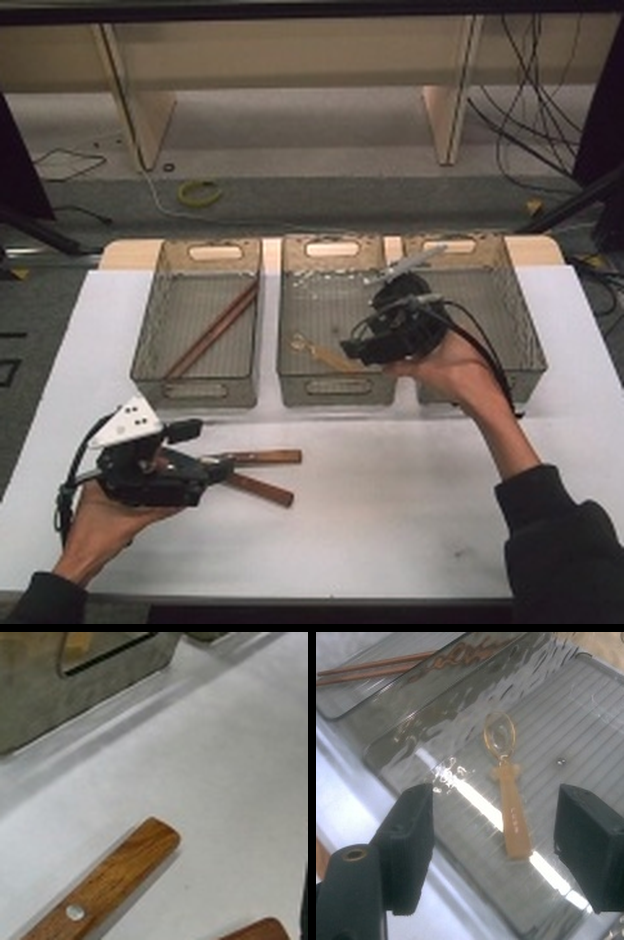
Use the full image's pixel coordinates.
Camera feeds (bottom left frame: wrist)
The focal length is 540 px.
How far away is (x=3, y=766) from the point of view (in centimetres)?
22.7

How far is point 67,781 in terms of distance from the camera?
0.232 m

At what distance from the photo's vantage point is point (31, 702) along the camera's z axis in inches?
8.71

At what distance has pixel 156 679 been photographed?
314 millimetres

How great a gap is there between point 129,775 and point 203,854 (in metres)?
0.051

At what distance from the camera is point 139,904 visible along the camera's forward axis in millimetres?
196

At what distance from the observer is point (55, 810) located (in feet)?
0.712

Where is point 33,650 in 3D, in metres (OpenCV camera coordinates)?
(-0.046, -0.052, 0.203)

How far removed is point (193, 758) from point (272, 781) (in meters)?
0.040

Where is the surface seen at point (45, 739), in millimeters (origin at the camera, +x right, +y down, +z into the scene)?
(-51, -22, 247)

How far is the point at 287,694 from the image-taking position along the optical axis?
1.124 ft

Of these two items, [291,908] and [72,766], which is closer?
[291,908]

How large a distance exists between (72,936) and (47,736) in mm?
112

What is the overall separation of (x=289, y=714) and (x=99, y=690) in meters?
0.119

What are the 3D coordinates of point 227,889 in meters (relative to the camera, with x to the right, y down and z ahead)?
(0.028, 0.041, 0.214)

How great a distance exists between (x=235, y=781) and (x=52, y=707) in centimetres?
9.4

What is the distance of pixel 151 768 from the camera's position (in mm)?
254

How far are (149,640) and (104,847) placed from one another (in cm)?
12.3

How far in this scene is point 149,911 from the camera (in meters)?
0.195
